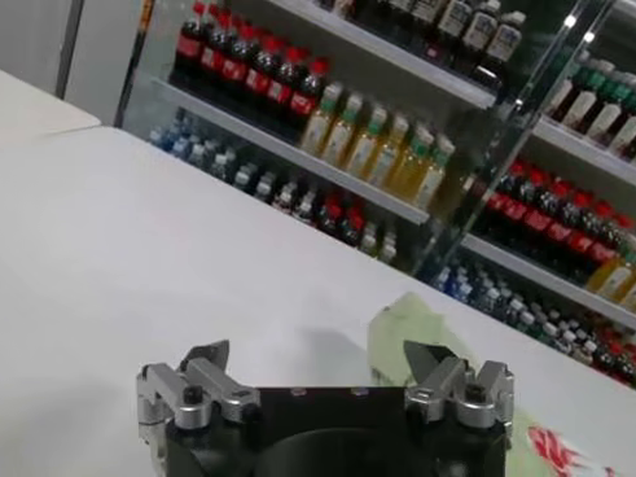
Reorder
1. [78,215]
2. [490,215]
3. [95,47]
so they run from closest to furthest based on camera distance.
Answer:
[78,215] < [490,215] < [95,47]

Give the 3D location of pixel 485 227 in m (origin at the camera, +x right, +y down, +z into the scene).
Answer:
(0.496, -0.033, 1.291)

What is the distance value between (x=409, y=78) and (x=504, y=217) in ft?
1.824

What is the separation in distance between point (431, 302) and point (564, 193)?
94.9 centimetres

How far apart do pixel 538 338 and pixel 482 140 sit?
683 millimetres

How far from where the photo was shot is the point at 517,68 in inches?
44.23

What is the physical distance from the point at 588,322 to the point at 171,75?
1634 mm

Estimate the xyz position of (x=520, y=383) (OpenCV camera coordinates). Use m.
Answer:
(0.210, 0.151, 0.451)

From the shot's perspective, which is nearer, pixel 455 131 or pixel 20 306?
pixel 20 306

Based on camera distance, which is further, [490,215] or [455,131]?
[455,131]

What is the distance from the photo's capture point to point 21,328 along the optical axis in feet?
0.823

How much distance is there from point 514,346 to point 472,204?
70.7 centimetres

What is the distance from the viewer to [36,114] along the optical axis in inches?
19.08

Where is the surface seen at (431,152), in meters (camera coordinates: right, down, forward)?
(0.330, -0.250, 1.256)

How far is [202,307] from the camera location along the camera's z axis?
341 mm

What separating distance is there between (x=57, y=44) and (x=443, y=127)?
1.698 metres

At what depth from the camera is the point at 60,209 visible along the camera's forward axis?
363mm

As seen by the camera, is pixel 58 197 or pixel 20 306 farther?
pixel 58 197

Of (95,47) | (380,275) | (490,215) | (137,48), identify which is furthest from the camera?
(95,47)

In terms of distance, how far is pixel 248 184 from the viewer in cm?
131.7

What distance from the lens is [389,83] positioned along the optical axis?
4.778 ft

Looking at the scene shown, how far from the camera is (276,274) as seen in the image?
43.0cm

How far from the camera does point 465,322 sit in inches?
20.70
